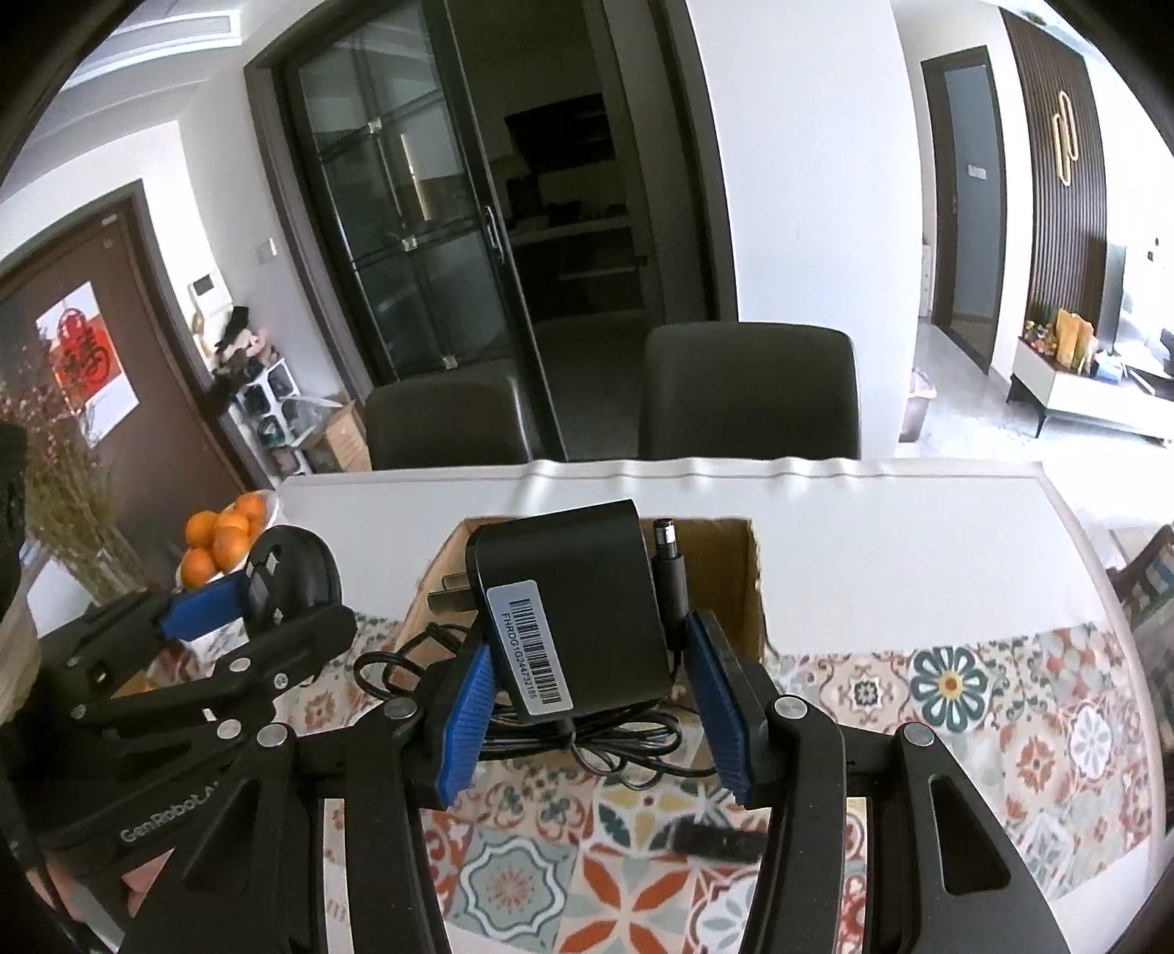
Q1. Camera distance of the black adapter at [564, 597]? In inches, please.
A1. That's 4.0 in.

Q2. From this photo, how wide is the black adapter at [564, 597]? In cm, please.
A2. That'd be about 4.0 cm.

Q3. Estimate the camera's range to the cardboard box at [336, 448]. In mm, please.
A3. About 1737 mm.

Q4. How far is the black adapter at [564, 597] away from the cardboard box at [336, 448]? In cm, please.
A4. Around 199.6 cm.

